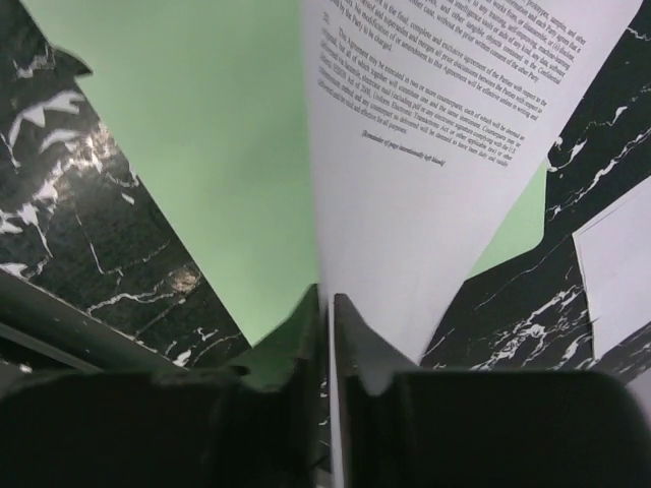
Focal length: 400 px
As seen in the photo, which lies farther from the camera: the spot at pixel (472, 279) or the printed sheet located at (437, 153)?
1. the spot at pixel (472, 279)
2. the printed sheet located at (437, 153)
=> 1
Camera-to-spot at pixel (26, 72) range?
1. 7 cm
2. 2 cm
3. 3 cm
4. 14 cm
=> 4
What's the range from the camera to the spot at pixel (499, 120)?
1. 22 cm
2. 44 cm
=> 1
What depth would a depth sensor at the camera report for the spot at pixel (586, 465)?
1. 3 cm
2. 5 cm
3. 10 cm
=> 1
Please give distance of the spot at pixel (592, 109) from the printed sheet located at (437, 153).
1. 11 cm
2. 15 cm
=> 1
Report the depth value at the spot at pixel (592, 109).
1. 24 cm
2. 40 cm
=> 1
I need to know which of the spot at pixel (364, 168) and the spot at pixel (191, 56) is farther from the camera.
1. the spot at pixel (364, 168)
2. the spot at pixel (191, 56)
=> 1
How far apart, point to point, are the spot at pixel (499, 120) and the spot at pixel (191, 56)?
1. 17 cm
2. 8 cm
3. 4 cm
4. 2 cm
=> 1
